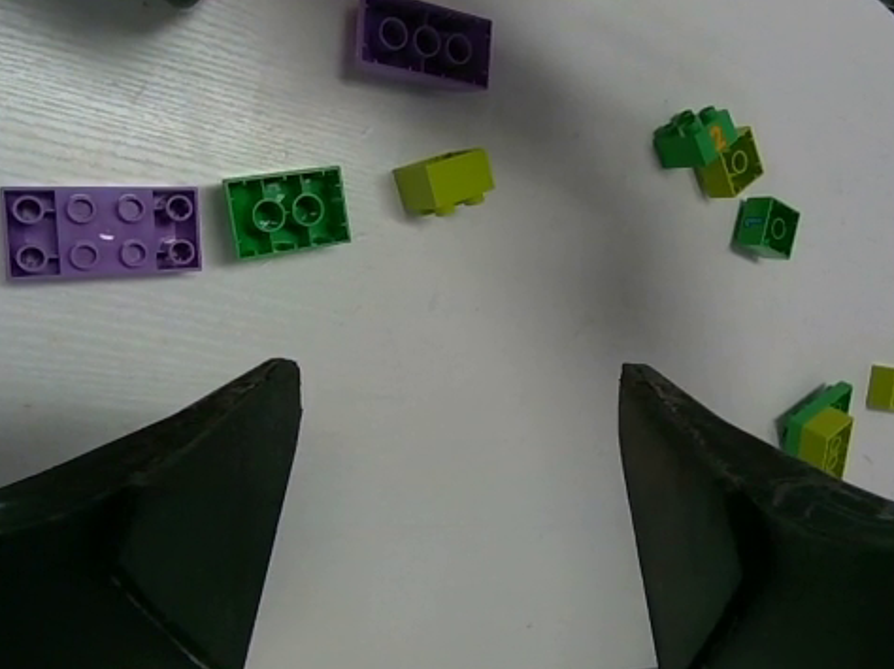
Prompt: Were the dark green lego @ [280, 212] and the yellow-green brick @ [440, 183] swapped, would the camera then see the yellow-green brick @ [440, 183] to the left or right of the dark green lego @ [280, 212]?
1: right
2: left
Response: 2

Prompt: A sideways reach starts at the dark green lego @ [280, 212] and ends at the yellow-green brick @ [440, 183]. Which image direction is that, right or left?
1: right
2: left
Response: 1

